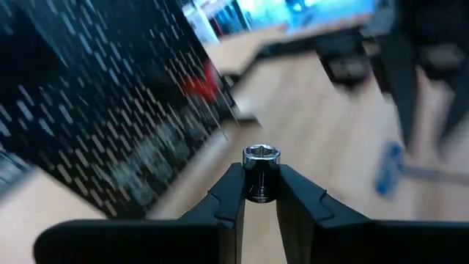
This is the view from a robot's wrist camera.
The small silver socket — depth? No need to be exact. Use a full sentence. The distance between the camera and the small silver socket comes out to 9 cm.
